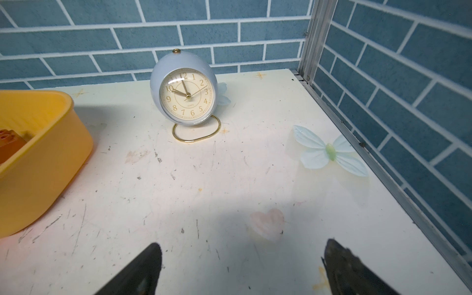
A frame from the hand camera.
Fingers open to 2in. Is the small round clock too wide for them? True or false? True
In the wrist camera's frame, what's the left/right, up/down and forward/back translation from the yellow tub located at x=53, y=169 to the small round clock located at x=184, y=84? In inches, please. Right 5.1in, up 3.9in and forward 1.4in
